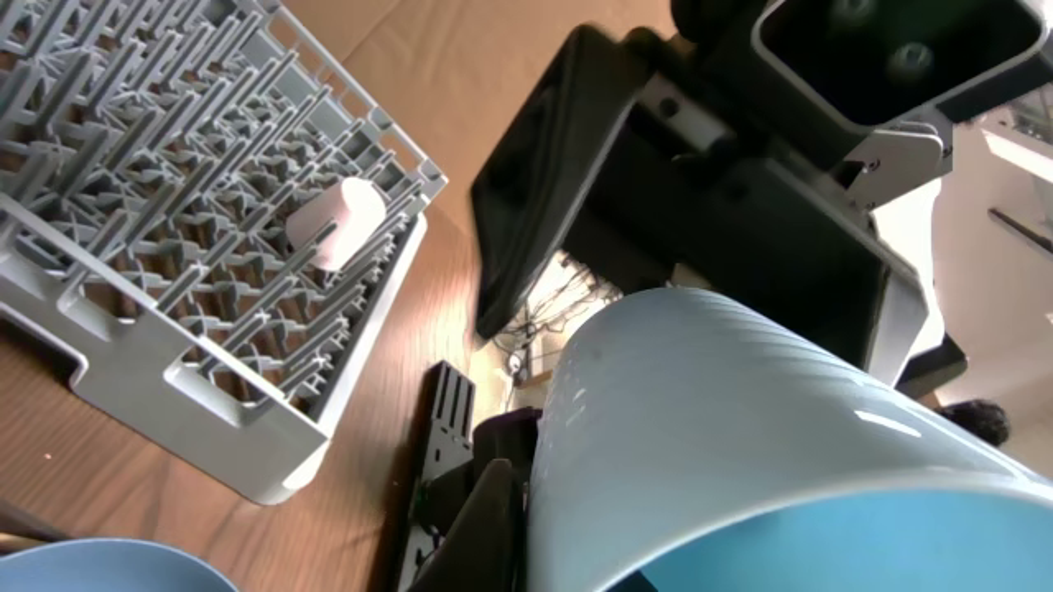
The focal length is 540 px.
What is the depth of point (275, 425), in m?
0.367
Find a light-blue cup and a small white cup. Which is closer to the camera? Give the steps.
Light-blue cup: at (86, 564), depth ≈ 27.9 cm
Small white cup: at (349, 204), depth ≈ 53.4 cm
Comparison: 27.9 < 53.4
Closer: light-blue cup
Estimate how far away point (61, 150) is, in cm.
40.4
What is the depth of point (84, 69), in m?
0.395
